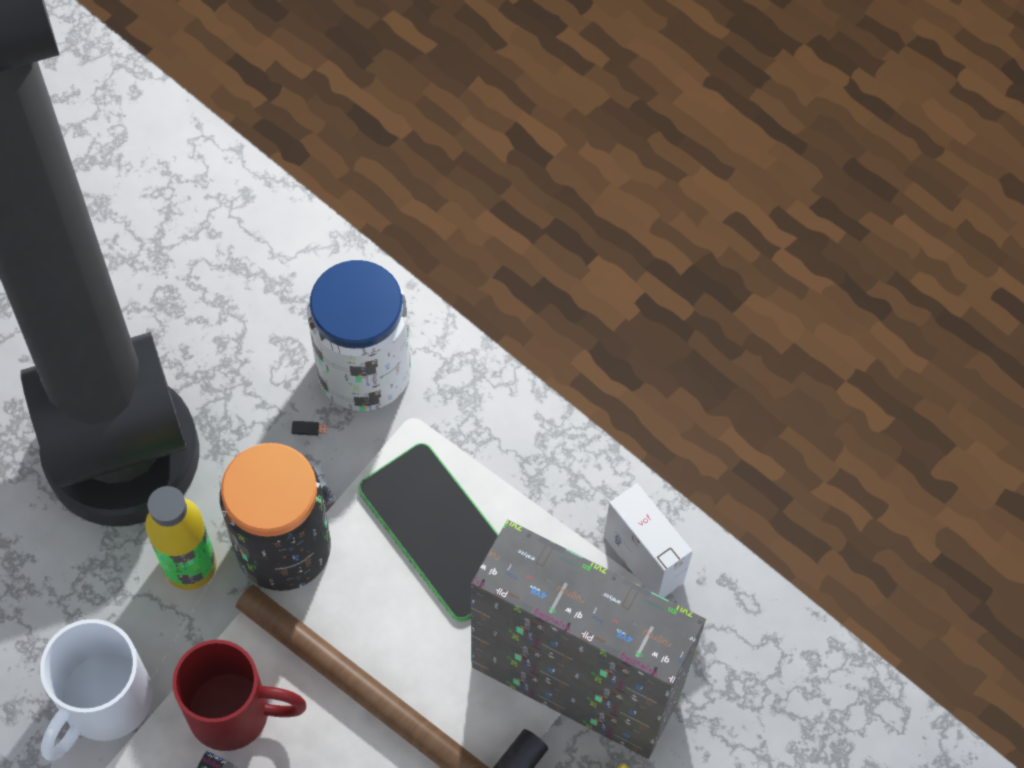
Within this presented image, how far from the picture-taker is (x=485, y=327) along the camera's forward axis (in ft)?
9.209

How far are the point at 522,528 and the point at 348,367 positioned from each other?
0.895ft

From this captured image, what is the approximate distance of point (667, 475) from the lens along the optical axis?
2725 mm

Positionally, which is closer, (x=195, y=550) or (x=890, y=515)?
(x=195, y=550)

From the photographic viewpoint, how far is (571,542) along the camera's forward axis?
5.987ft

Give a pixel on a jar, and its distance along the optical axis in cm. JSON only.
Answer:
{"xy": [275, 516], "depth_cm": 167.3}

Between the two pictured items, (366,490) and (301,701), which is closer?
(301,701)

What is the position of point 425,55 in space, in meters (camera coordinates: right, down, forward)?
(-0.123, -0.468, 2.979)

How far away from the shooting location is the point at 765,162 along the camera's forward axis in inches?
114.84

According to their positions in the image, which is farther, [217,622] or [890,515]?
[890,515]

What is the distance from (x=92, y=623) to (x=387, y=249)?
1.226 m

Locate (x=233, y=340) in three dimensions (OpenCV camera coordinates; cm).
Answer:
(-25.3, -4.0, 190.1)

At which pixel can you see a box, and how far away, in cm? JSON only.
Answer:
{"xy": [647, 542], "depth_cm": 173.8}

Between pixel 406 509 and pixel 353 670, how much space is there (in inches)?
6.15

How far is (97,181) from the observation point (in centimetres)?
196.6

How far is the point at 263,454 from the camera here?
1694 mm

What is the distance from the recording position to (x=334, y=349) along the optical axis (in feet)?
5.779

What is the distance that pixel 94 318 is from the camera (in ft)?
5.310

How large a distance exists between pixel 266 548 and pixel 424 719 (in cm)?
19.7
